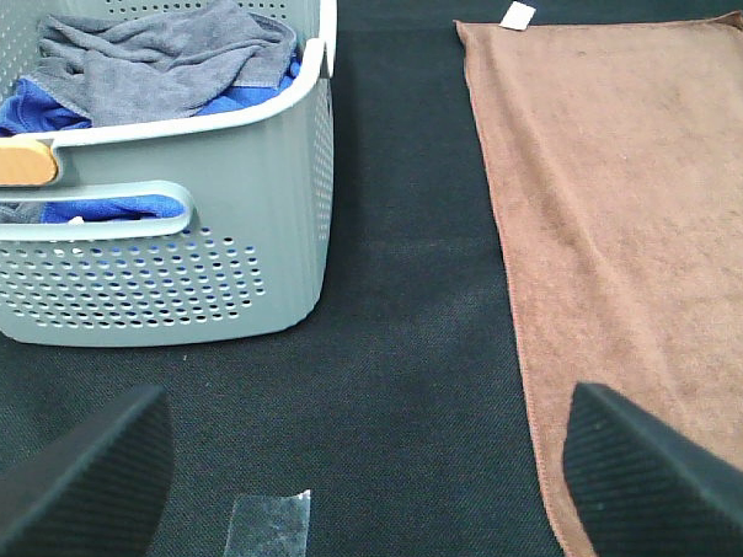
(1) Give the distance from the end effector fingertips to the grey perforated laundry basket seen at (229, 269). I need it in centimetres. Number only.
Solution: 25.4
